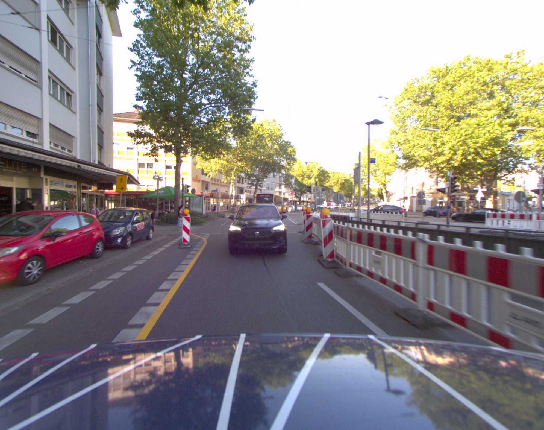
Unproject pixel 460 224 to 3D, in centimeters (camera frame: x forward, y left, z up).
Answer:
(2174, -1464, -70)

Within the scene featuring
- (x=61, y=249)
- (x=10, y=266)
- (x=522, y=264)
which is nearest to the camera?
(x=10, y=266)

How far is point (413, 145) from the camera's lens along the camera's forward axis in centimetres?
3830

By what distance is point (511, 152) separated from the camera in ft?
123

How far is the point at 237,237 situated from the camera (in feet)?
25.0

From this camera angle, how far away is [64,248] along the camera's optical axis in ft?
17.8

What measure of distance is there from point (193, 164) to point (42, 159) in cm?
3216

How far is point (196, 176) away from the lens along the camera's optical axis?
136ft

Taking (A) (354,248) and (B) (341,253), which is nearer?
(A) (354,248)

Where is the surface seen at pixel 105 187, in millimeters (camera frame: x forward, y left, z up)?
(19033, 13876, 2307)

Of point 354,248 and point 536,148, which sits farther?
point 536,148

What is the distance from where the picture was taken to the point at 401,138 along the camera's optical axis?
40503mm

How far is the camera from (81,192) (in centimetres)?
1555

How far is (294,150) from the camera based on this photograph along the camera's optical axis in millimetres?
49370

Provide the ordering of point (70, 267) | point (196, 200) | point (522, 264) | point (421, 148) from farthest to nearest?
point (421, 148), point (196, 200), point (70, 267), point (522, 264)

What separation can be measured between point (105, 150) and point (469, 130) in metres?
38.5

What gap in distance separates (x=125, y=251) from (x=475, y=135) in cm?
3800

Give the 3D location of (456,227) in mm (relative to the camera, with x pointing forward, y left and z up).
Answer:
(19158, -12644, -816)

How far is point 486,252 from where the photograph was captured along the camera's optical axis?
538 centimetres

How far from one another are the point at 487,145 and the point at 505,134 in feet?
20.2

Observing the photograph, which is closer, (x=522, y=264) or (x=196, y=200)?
(x=522, y=264)

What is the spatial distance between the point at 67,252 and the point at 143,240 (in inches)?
235

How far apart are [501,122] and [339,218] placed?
3829 cm
